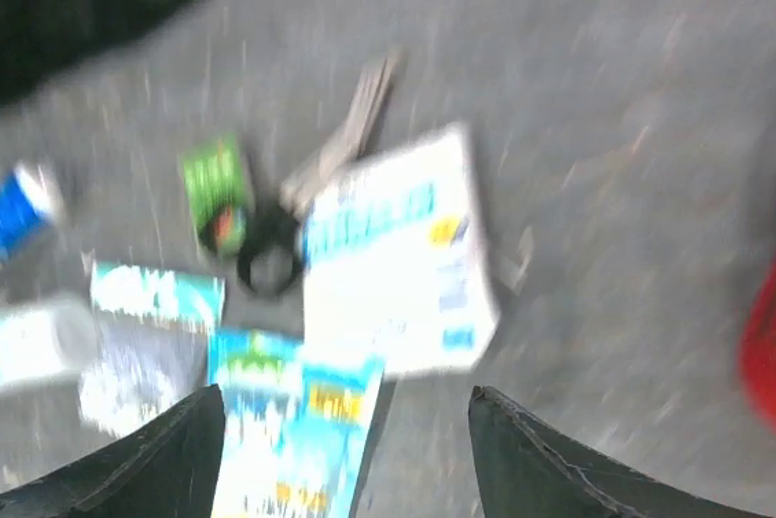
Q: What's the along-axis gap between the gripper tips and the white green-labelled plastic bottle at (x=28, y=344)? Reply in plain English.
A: Roughly 11.2cm ahead of the tips.
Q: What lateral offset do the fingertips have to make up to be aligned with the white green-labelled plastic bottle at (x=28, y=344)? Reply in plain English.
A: Estimate: 17.0cm to the left.
